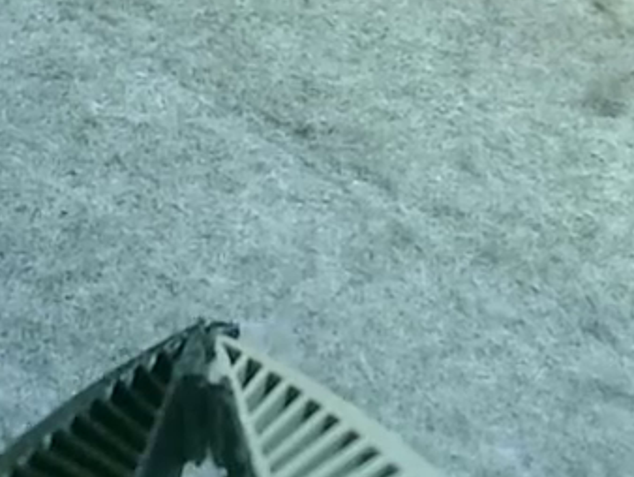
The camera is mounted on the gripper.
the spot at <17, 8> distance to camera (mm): 258
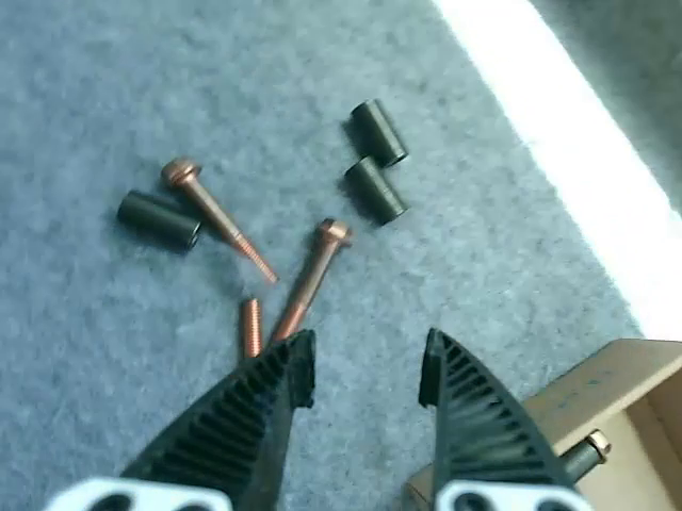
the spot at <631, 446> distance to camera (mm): 273
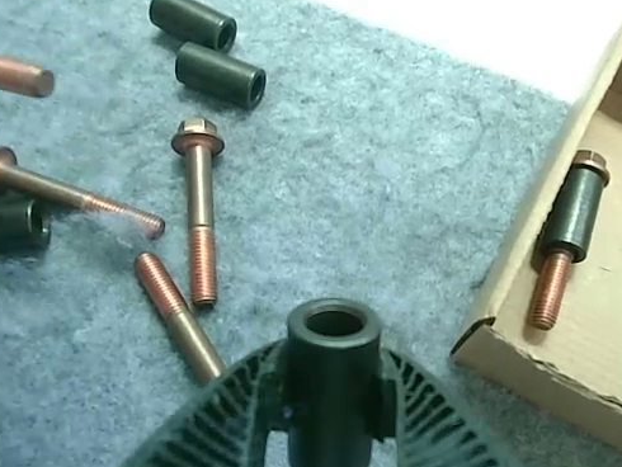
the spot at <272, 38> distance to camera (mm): 270
